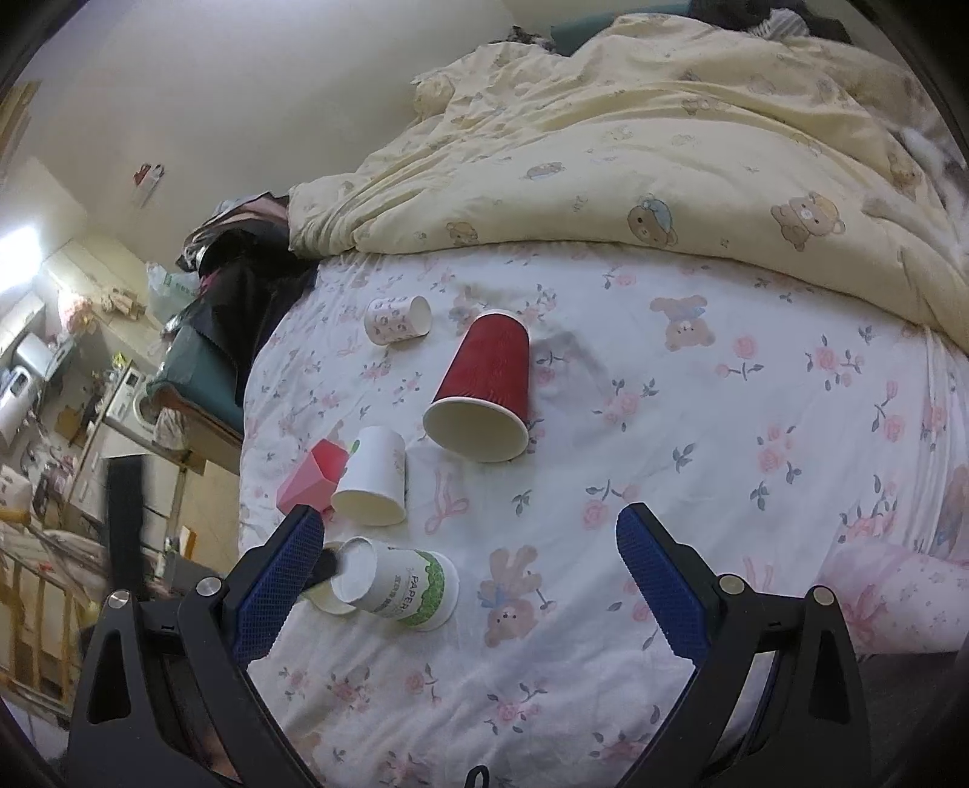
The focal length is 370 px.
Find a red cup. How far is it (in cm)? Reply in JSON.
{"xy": [476, 414], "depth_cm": 27.9}
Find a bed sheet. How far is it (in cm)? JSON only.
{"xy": [788, 425], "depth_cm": 18.3}
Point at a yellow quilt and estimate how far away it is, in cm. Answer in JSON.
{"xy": [681, 135], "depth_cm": 29.9}
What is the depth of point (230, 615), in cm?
5.9
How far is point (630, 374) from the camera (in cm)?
28.5
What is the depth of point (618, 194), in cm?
30.8
